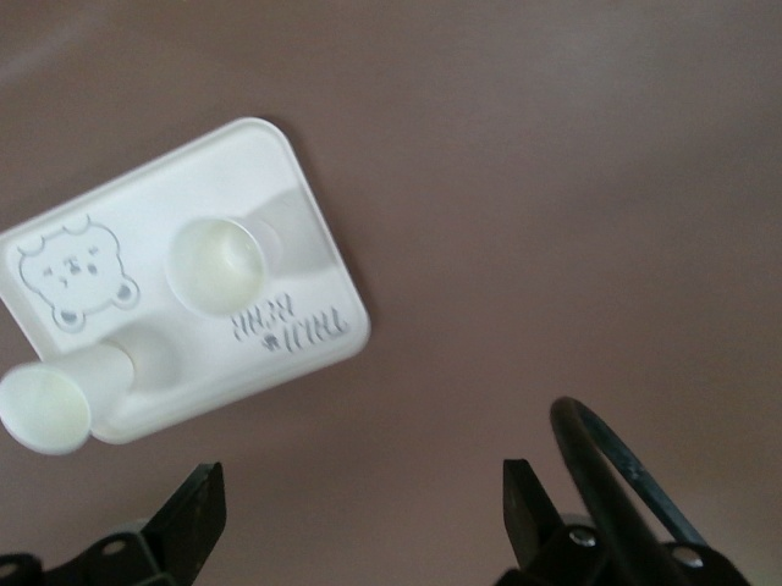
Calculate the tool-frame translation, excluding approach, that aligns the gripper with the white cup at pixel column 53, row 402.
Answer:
It's 25.9 cm left and 5.0 cm down in the gripper's frame.
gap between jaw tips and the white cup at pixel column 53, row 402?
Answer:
It's 33.5 cm.
